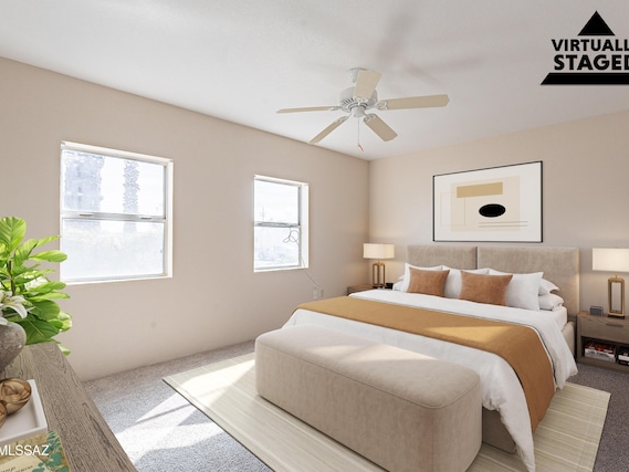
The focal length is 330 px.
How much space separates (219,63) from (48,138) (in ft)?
5.03

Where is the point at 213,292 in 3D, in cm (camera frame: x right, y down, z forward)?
(-113, 63, 370)

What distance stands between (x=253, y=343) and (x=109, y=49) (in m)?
3.13

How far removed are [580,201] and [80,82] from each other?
16.8ft

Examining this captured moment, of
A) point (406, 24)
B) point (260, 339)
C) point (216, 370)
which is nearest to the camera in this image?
point (406, 24)

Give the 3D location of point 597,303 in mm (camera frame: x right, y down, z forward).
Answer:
(3023, 722, 3655)

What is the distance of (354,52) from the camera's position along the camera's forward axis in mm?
2399

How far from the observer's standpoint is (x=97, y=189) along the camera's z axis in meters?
3.04

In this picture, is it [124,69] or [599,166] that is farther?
[599,166]

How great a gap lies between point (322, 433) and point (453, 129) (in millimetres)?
3595

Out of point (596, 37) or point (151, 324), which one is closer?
point (596, 37)

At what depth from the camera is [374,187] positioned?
18.5ft

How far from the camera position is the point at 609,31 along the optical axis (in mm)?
2207

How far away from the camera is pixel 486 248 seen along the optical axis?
4.25 metres

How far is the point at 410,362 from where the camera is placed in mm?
2033

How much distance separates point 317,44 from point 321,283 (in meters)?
3.31

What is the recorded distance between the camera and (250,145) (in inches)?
159

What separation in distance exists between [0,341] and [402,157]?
5.10 metres

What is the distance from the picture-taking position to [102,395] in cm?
260

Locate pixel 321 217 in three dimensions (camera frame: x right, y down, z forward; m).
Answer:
(0.09, -0.28, 4.95)

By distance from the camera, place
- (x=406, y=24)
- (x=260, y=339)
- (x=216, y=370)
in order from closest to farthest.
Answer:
(x=406, y=24), (x=260, y=339), (x=216, y=370)

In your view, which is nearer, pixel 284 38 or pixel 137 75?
pixel 284 38

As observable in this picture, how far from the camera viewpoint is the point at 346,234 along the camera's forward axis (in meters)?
5.32
